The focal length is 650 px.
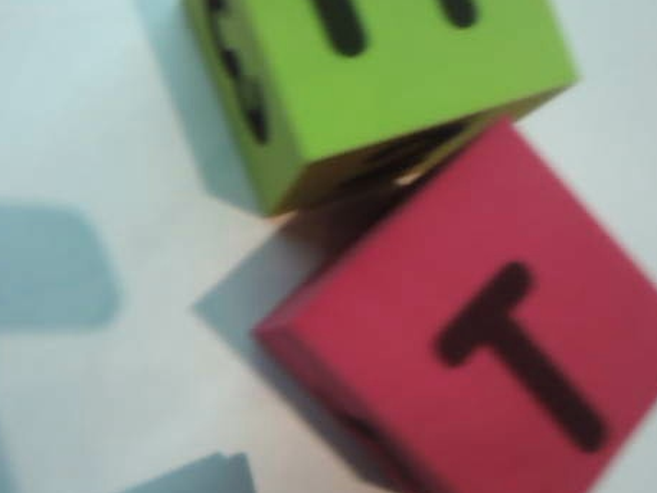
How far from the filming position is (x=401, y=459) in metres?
0.10

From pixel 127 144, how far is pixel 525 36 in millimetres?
81

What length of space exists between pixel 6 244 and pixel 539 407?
0.10 m

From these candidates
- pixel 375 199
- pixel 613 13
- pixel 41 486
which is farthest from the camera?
pixel 613 13

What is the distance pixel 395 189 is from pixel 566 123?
0.05 metres

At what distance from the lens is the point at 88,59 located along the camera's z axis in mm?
139

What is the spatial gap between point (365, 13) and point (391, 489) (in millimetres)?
96

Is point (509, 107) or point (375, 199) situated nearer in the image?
point (509, 107)

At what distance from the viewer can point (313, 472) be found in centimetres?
13.6

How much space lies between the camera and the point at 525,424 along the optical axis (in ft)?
0.32

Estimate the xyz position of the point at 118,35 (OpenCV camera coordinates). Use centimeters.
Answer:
(-4.3, -4.4, 14.1)

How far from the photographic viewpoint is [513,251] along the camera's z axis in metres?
0.10

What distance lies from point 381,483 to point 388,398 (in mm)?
56

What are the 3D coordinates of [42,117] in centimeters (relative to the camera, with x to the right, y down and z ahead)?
(-5.6, -2.5, 13.5)

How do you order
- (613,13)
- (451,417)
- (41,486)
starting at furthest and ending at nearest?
(613,13), (41,486), (451,417)

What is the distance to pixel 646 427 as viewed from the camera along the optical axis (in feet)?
0.51

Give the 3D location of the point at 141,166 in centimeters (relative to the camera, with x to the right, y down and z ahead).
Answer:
(-3.8, -1.6, 13.8)

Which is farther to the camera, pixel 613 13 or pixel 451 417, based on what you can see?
pixel 613 13

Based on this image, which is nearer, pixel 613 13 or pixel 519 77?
pixel 519 77

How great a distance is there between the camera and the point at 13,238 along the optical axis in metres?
0.13

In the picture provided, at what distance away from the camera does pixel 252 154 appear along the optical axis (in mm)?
131

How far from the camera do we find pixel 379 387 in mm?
92

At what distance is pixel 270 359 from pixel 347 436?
2.4 cm
